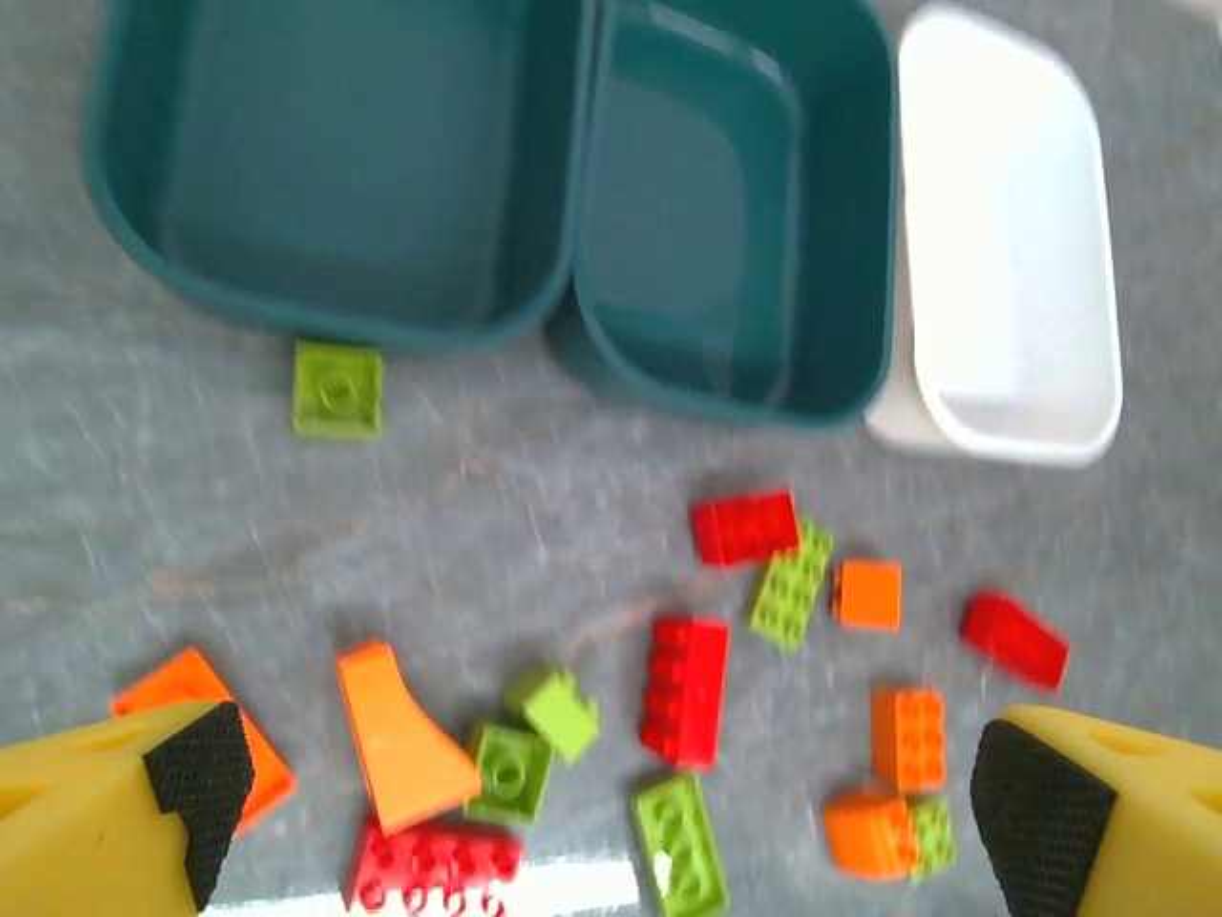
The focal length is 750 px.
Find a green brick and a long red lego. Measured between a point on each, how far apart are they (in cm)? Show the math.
Green brick: at (510, 755), depth ≈ 30.4 cm
Long red lego: at (680, 725), depth ≈ 32.6 cm
Difference across the image ≈ 7.1 cm
Depth difference = 32.6 − 30.4 = 2.2 cm
Distance = √(difference across the image² + depth difference²) = √(7.1² + 2.2²) = 7.4 cm
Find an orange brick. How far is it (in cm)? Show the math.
Position in the image: (909, 736)
Edge pixels: (908, 688), (908, 791)
Apparent span = 791 − 688 = 103 px
True span ≈ 5.2 cm
Depth = focal length × true span / apparent span = 750 × 5.2 / 103 = 37.9 cm
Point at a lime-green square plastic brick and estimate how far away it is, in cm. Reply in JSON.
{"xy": [673, 816], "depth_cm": 34.3}
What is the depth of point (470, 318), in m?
0.34
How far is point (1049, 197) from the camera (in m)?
0.47
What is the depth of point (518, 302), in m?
0.31
